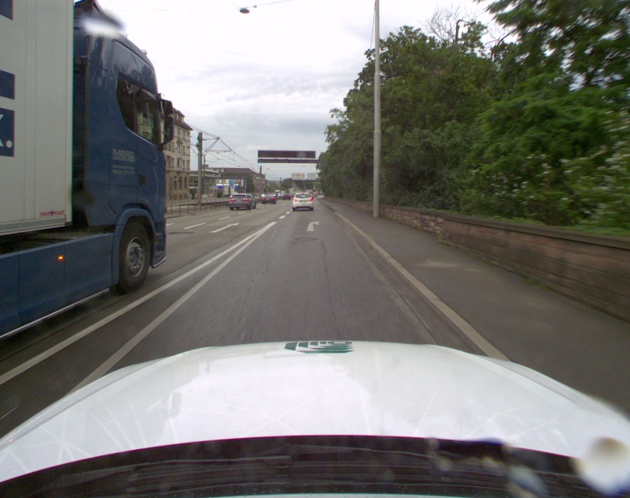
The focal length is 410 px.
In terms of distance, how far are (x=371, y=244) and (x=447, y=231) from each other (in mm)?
1897

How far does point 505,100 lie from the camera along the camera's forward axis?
970 cm

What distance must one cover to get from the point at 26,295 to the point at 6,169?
1.25m

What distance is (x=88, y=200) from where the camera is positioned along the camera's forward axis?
16.6ft

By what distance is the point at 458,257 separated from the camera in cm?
844

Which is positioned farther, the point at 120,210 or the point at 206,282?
the point at 206,282

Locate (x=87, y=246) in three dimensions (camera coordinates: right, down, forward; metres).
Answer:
(-2.78, -0.05, 5.08)

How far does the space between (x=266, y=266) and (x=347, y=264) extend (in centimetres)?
159

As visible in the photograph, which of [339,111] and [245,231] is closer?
[245,231]

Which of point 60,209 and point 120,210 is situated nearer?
point 60,209

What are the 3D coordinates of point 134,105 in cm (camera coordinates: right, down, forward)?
(-275, -216, 603)

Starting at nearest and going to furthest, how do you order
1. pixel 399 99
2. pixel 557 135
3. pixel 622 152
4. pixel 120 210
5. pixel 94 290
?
pixel 94 290 → pixel 120 210 → pixel 622 152 → pixel 557 135 → pixel 399 99

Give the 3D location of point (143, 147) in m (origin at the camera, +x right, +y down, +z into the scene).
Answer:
(-2.74, -1.61, 6.43)

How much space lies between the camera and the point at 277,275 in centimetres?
731

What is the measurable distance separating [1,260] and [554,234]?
6.44 meters

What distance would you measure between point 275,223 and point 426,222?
7.39 m

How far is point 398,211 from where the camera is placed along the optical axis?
17.3 m

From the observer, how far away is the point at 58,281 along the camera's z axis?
4.58 meters

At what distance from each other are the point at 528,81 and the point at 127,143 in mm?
9311

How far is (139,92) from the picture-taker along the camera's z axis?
6254 millimetres

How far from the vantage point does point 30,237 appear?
421 cm

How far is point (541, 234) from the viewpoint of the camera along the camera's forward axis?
243 inches

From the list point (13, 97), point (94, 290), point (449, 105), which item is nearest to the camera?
point (13, 97)
